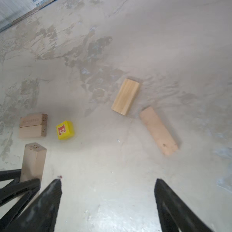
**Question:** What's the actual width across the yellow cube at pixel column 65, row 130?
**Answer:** About 3.4 cm, judging by the image.

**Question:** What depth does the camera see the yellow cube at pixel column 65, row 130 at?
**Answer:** I'd estimate 26.4 cm.

